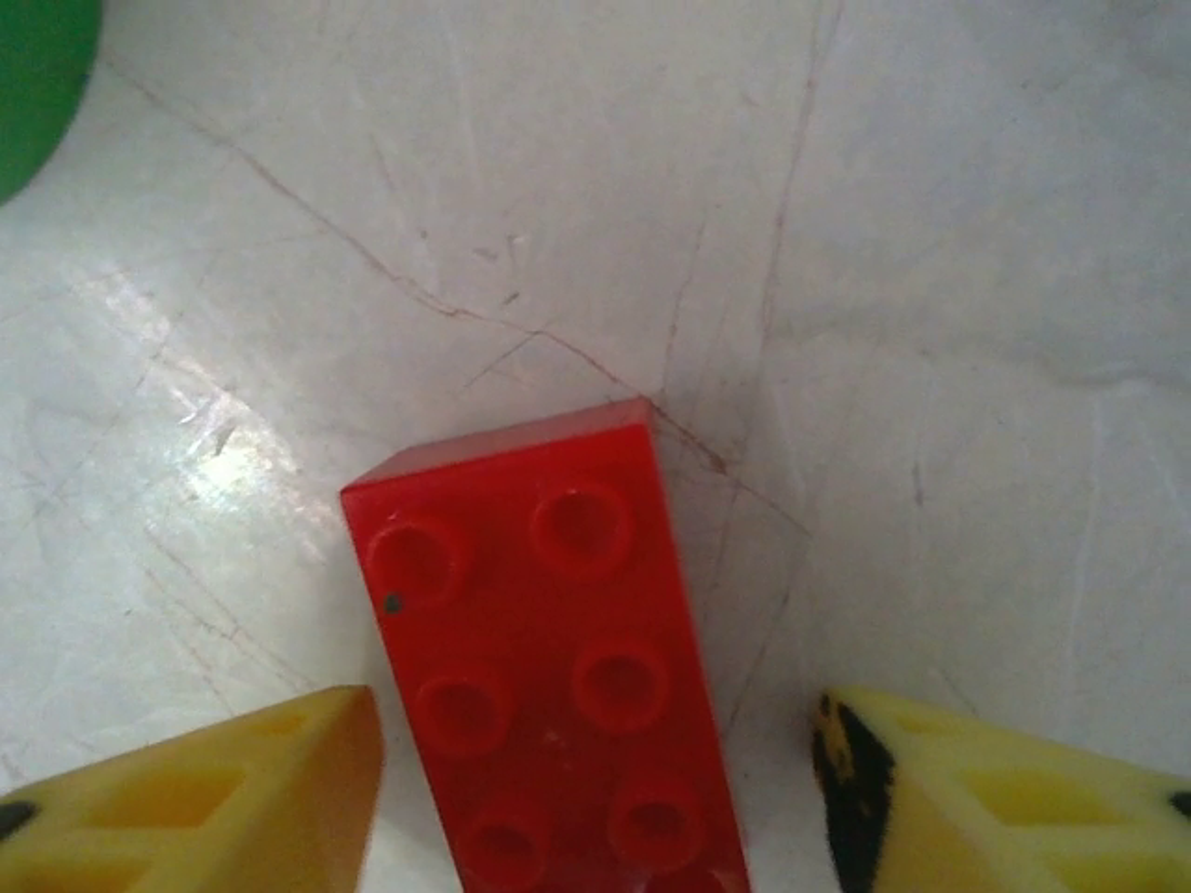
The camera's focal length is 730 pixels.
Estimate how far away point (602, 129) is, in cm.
8.0
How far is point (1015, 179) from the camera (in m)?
0.078
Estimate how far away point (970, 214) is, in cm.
7.9
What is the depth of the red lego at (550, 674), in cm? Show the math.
Actual size ~ 3.1 cm
Edges: (407, 704), (695, 645)
Apparent size = sqrt((695 - 407)**2 + (704 - 645)**2) = 294 px
Depth = focal length * actual size / apparent size = 730 * 3.1 / 294 = 7.7 cm
